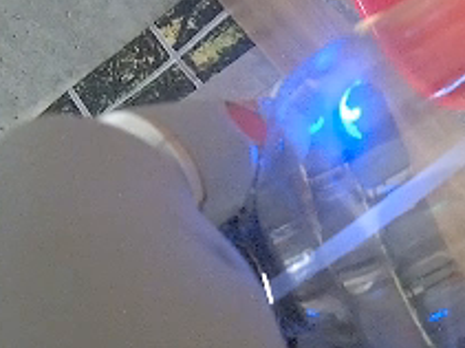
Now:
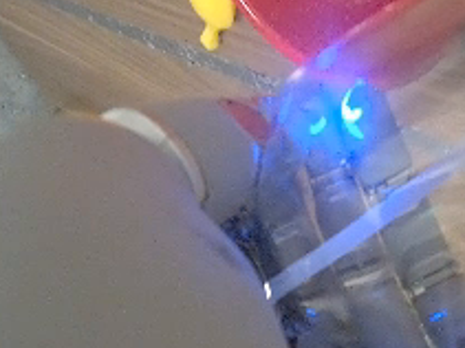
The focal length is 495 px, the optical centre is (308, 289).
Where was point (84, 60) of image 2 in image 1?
out of view
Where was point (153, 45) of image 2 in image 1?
out of view
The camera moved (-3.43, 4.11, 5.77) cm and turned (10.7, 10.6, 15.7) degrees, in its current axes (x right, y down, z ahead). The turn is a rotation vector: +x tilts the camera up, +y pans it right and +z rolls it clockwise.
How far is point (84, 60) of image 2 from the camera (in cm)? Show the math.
In image 1: out of view, so can't triangulate
Estimated depth ≈ 64.9 cm
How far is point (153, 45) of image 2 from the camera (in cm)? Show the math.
In image 1: out of view, so can't triangulate
Estimated depth ≈ 50.1 cm
